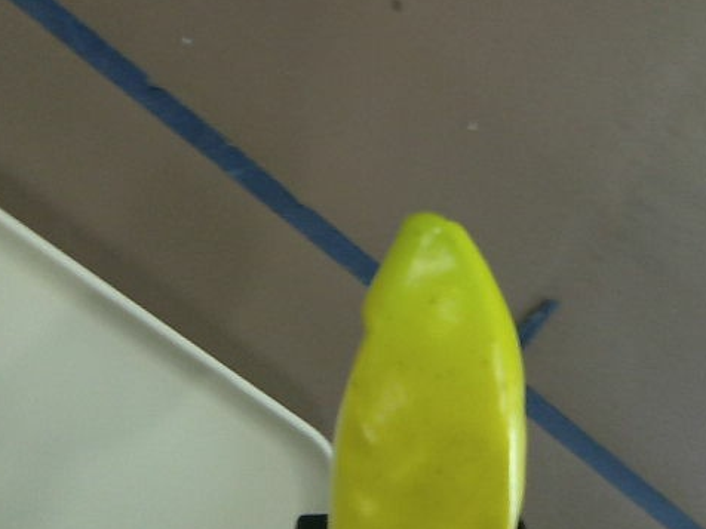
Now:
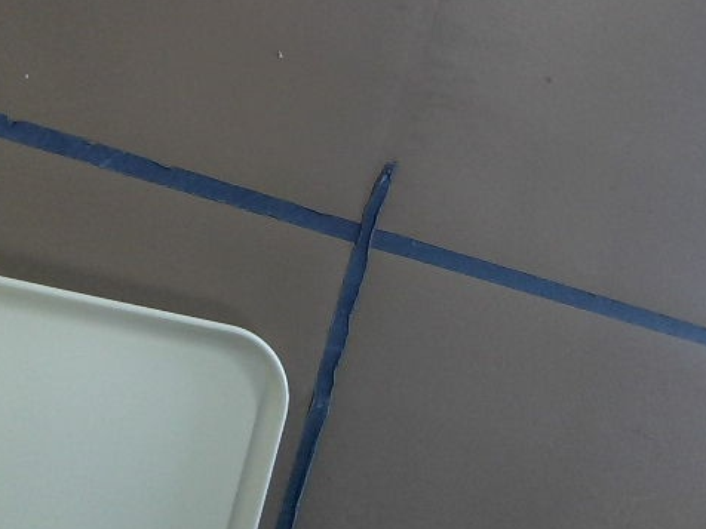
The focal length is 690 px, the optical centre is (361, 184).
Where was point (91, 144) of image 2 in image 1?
[226, 144]
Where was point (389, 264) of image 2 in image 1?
hidden
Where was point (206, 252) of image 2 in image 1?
[303, 322]
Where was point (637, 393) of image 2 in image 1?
out of view
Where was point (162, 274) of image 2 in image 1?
[242, 329]
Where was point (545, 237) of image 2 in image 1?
[696, 458]
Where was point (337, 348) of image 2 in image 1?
hidden
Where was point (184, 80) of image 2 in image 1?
[358, 112]
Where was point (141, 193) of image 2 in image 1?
[258, 223]
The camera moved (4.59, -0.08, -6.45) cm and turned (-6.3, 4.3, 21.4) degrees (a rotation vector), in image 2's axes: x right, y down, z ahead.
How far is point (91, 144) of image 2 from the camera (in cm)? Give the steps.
Same point in image 1: (226, 144)
Lens distortion: small
Without the rotation = (226, 144) rotated by (6.3, -4.3, -21.4) degrees = (151, 131)
Disparity in x = 151 − 91 = 60 px
Pixels from centre = 151 − 361 = -210 px
Depth = (focal length × move right − pixels from centre × move ahead) / disparity = (690 × 4.59 − (-210) × (-6.45)) / 60 = (3167.1 − 1354.5) / 60 = 1812.6 / 60 = 30.2 cm
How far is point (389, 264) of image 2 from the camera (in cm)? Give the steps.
Same point in image 1: hidden, so can't triangulate
Estimated depth ≈ 34.4 cm
